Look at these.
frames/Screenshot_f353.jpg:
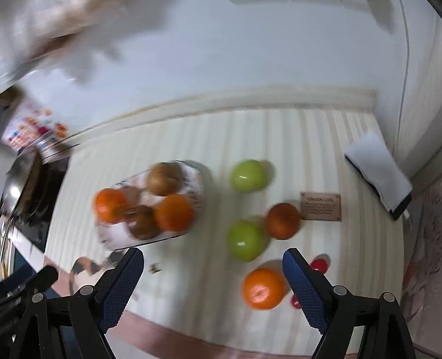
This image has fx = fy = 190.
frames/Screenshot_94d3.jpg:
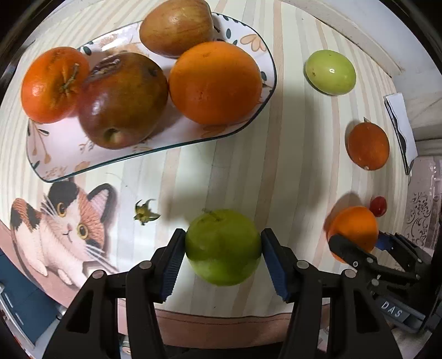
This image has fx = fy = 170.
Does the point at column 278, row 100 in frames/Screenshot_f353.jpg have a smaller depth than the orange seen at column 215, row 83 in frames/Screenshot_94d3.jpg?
no
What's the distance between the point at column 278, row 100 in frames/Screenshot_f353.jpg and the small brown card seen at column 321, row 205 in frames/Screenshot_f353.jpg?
about 24.4 centimeters
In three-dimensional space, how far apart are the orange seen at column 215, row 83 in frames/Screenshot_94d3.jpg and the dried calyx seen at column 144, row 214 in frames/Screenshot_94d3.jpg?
about 11.6 centimeters
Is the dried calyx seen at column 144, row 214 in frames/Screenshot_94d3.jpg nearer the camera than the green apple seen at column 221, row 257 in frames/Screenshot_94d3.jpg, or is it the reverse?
the green apple
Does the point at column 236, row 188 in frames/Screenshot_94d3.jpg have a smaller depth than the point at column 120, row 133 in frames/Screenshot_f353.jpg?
yes
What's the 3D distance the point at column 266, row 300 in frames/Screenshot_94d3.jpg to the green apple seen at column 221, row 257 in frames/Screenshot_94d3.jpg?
about 11.5 centimeters
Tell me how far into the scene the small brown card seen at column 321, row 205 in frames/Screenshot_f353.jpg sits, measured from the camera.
about 29.4 centimeters
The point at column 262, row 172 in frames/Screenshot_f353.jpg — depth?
about 30.6 centimeters
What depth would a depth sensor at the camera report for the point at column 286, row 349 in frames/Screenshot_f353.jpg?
about 20.4 centimeters
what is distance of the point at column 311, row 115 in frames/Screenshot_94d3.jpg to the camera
about 15.1 centimeters
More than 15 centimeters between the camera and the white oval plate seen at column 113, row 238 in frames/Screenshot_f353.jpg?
yes
